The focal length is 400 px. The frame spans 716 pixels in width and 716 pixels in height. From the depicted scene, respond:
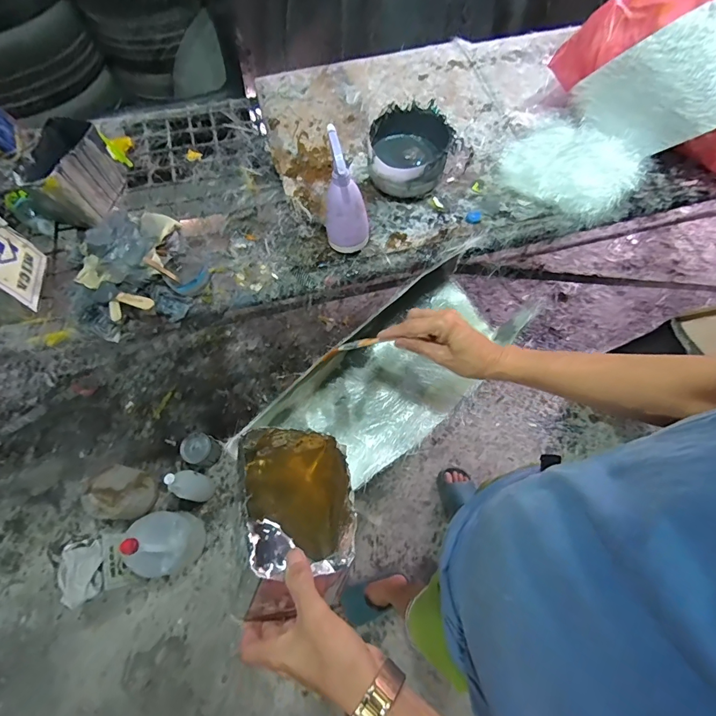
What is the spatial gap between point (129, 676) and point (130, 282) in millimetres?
1147

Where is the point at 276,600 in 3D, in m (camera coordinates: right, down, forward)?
(-0.077, 0.229, 0.377)

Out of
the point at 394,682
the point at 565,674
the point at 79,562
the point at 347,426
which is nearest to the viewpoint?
the point at 565,674

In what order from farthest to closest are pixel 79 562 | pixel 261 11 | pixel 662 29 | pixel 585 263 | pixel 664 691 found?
pixel 585 263 → pixel 261 11 → pixel 79 562 → pixel 662 29 → pixel 664 691

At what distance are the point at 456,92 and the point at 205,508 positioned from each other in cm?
141.5

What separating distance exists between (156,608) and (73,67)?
1.93 m

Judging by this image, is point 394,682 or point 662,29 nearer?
point 394,682

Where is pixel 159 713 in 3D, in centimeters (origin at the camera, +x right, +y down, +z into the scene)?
(-55.3, 99.0, 111.2)

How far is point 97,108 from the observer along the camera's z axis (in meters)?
1.65

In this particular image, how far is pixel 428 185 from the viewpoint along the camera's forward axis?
0.85m

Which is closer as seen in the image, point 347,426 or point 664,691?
point 664,691

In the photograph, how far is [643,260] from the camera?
1.70m

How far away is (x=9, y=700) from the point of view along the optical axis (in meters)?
1.12

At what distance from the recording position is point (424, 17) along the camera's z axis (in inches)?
56.48

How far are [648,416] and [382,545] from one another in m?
1.05

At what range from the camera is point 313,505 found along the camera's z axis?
1.581ft

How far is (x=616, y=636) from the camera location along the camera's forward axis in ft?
0.79

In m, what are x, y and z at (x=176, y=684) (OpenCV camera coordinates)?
(-0.520, 0.935, 1.142)

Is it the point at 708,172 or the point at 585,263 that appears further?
the point at 585,263

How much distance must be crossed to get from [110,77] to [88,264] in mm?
1311

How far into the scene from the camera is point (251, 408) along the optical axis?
4.757 feet

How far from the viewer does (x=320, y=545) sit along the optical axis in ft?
1.46

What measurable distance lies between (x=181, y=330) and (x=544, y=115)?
3.121 ft
